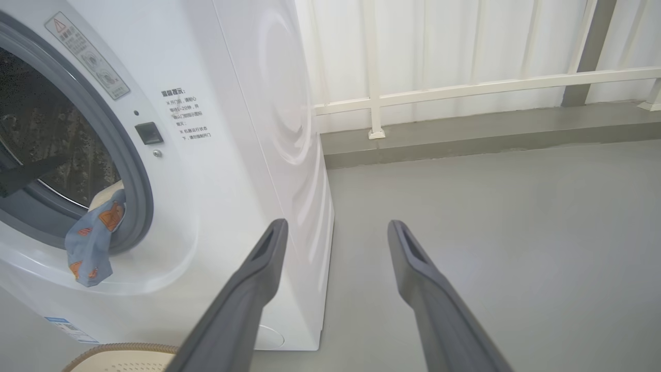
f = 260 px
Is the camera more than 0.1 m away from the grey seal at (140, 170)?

yes

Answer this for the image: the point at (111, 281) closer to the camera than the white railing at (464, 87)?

yes

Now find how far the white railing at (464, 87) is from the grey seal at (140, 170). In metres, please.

1.027 m

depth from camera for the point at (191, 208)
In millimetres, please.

292 mm

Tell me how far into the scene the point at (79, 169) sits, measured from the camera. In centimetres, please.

49.8 cm

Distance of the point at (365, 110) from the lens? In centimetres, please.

105.3 cm

